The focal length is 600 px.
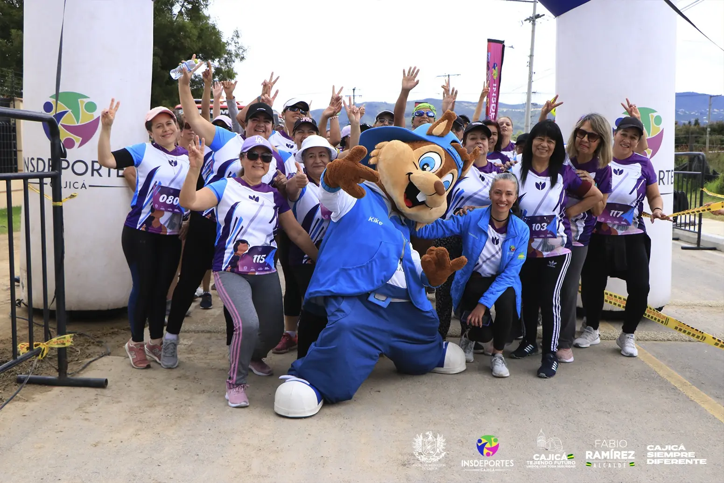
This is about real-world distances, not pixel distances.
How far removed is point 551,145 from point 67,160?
3928 millimetres

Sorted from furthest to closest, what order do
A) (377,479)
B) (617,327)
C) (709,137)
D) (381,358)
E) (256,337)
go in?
(709,137), (617,327), (381,358), (256,337), (377,479)

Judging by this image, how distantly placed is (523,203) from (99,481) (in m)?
3.27

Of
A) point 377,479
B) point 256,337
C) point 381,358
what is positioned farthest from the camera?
point 381,358

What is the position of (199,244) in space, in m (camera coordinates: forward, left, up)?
(4.32, 1.17, -0.02)

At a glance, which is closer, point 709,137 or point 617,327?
point 617,327

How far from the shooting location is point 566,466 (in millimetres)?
3111

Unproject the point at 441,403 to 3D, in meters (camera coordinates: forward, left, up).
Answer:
(3.85, -0.51, -1.04)

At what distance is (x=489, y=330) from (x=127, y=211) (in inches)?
129

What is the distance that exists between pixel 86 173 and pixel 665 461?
473cm

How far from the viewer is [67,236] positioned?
5.16 meters

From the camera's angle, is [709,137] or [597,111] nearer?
[597,111]

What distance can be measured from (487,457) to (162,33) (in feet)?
57.1

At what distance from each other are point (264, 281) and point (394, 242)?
2.90 ft

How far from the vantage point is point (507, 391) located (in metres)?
4.08

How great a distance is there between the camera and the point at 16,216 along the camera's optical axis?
12.3 m

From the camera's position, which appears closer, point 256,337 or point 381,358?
point 256,337

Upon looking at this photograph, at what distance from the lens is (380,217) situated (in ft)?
12.8

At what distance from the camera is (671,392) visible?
4133 millimetres

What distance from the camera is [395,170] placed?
3.81 meters

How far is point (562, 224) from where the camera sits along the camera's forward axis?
452 centimetres

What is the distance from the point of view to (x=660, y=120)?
5.46 meters

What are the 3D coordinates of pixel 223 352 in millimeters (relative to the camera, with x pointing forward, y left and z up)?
(4789, 1105, -884)
